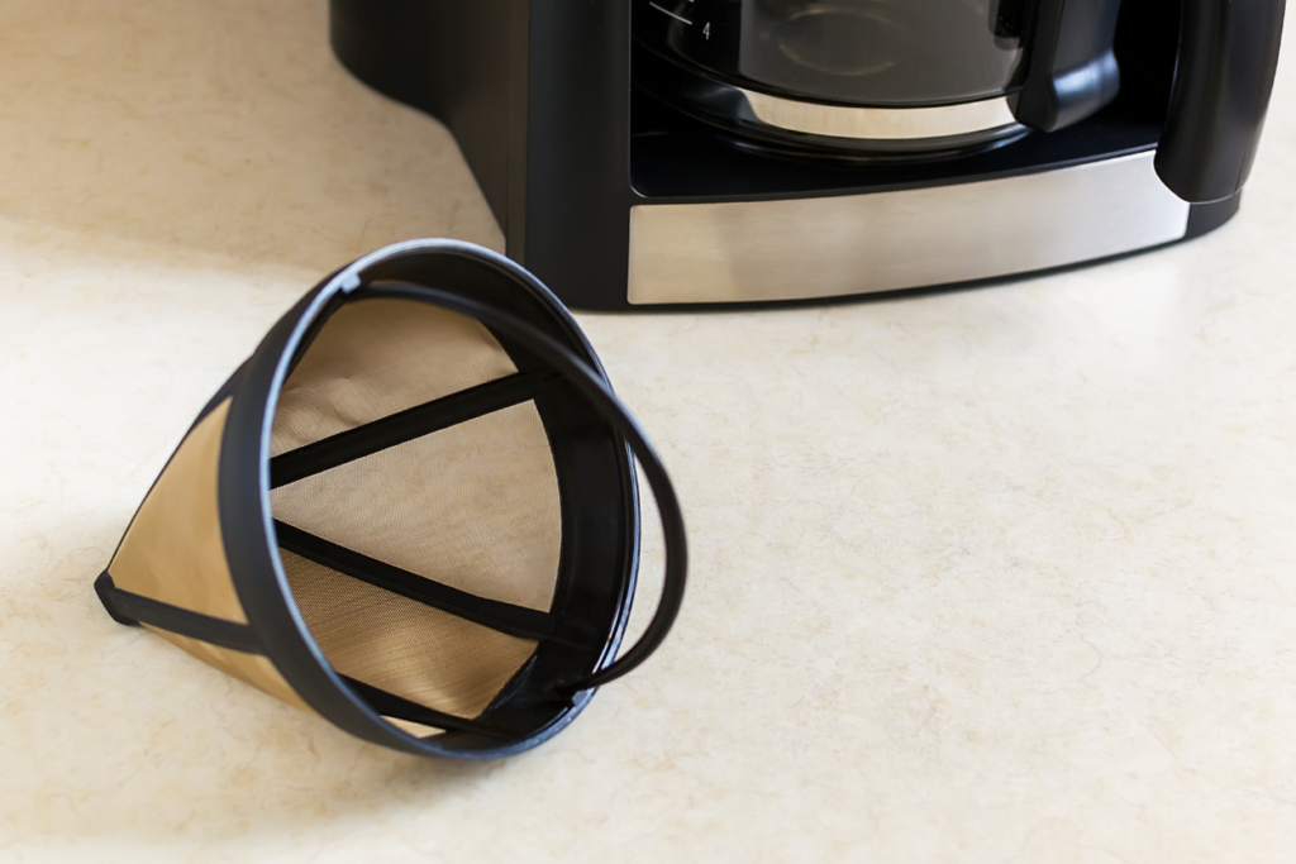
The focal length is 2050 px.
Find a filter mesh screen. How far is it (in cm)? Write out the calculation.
Location: (415, 504)
Edges: (384, 299), (453, 714)
Size in pixels = sqrt((453 - 384)^2 + (714 - 299)^2) = 421 px
True size: about 9.5 cm
Distance from the camera = focal length * true size / size in pixels = 2050 * 9.5 / 421 = 46.3 cm
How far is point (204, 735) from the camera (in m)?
0.436
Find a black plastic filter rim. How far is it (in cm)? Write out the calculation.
Location: (261, 531)
Edges: (377, 252), (467, 757)
Size in pixels = sqrt((467 - 377)^2 + (757 - 252)^2) = 513 px
True size: about 9.7 cm
Distance from the camera = focal length * true size / size in pixels = 2050 * 9.7 / 513 = 38.8 cm
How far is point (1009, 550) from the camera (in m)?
0.495
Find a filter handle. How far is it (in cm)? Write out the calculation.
Location: (637, 448)
Edges: (485, 305), (667, 631)
Size in pixels = sqrt((667 - 485)^2 + (631 - 305)^2) = 373 px
True size: about 7.3 cm
Distance from the camera = focal length * true size / size in pixels = 2050 * 7.3 / 373 = 40.1 cm
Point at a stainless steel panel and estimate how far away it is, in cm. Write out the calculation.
Location: (900, 235)
Edges: (632, 263), (1187, 205)
Size in pixels = sqrt((1187 - 632)^2 + (263 - 205)^2) = 558 px
True size: about 15.5 cm
Distance from the camera = focal length * true size / size in pixels = 2050 * 15.5 / 558 = 56.9 cm
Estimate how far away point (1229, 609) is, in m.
0.481
